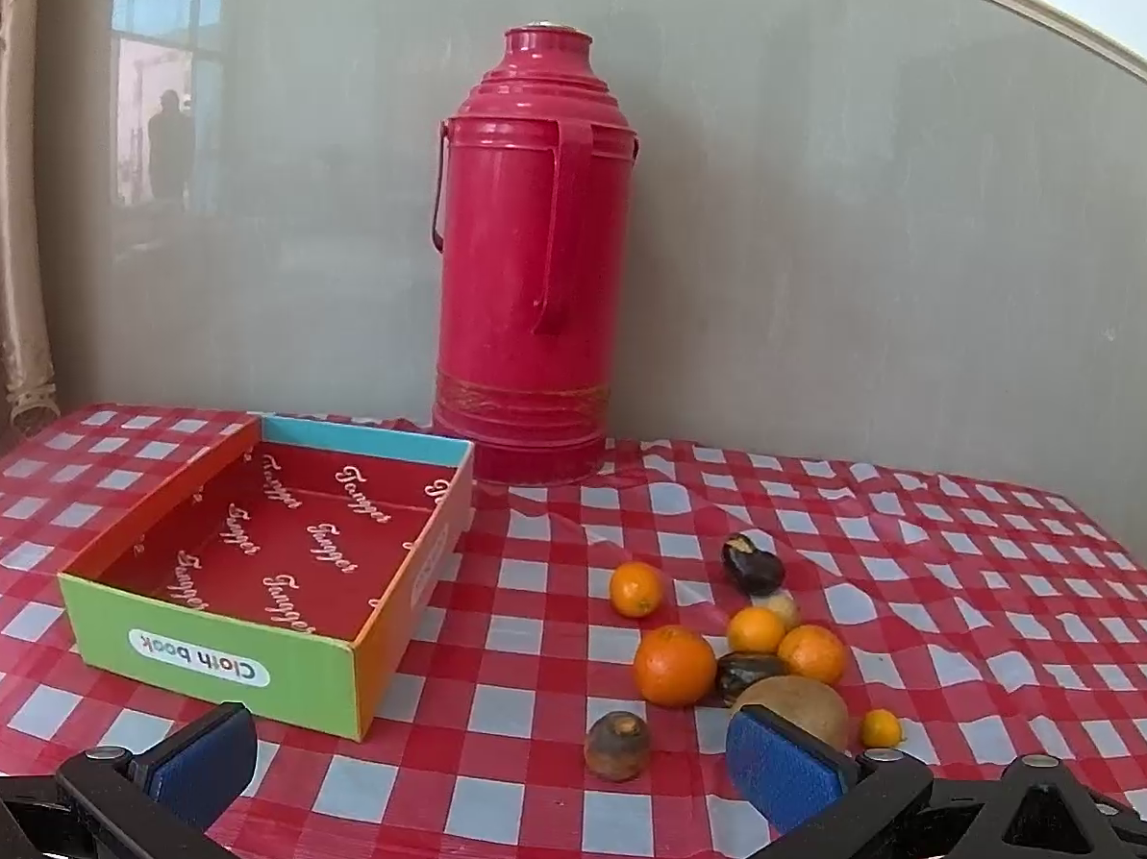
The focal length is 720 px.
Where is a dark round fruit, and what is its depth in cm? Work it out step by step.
Position in the image: (619, 738)
Edge pixels: (585, 746), (648, 746)
Size in pixels = 648 - 585 = 63 px
Actual size ≈ 2.8 cm
Distance from the camera = focal length × actual size / size in pixels = 720 × 2.8 / 63 = 32.0 cm
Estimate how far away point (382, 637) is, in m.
0.328
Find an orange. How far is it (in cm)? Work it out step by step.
Position in the image: (673, 664)
Edge pixels: (675, 625), (675, 707)
Size in pixels = 707 - 625 = 82 px
Actual size ≈ 4.1 cm
Distance from the camera = focal length × actual size / size in pixels = 720 × 4.1 / 82 = 36.0 cm
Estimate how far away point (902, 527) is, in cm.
53.4
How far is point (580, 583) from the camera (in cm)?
45.0
